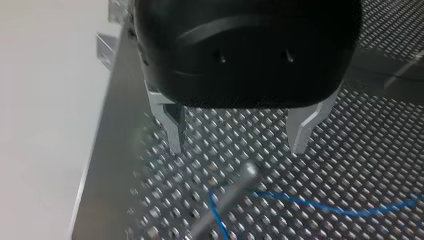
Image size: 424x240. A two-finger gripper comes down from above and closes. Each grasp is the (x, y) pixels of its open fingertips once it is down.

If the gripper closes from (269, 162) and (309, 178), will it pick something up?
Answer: No

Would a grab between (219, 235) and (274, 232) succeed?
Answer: No

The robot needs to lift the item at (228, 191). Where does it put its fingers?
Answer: [[205, 192], [265, 187]]

